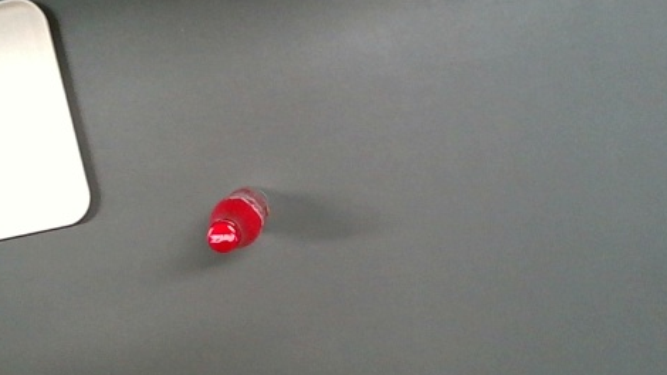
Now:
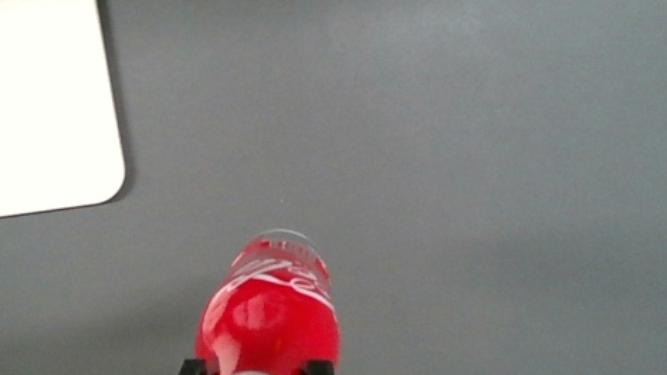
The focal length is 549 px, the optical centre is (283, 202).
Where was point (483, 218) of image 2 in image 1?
[409, 214]
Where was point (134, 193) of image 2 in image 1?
[101, 214]
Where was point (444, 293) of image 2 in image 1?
[381, 283]
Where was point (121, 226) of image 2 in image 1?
[91, 243]
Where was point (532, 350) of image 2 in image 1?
[464, 329]
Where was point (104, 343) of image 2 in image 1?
[84, 348]
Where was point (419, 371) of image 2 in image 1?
[364, 354]
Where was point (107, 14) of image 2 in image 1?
[65, 60]
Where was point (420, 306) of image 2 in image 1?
[360, 296]
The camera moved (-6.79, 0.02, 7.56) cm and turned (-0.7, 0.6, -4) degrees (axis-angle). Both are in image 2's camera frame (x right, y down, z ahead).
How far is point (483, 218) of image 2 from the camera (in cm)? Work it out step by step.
Match in image 1: (409, 214)
Lens distortion: small
With the camera's turn undone = (409, 214) rotated by (0.7, -0.6, 4) degrees = (402, 216)
Disparity in x = 402 - 483 = -81 px
Pixels from centre = 402 - 283 = 119 px
Depth = (focal length * move right - pixels from centre * move ahead) / disparity = (549 * (-6.79) - 119 * 7.56) / (-81) = (-3727.71 - 899.64) / (-81) = -4627.35 / (-81) = 57.1 cm
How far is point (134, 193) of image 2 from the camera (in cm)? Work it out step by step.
Match in image 1: (101, 214)
Lens distortion: small
With the camera's turn undone = (101, 214) rotated by (0.7, -0.6, 4) degrees = (94, 194)
Disparity in x = 94 - 134 = -40 px
Pixels from centre = 94 - 283 = -189 px
Depth = (focal length * move right - pixels from centre * move ahead) / disparity = (549 * (-6.79) - (-189) * 7.56) / (-40) = (-3727.71 - (-1428.84)) / (-40) = -2298.87 / (-40) = 57.5 cm
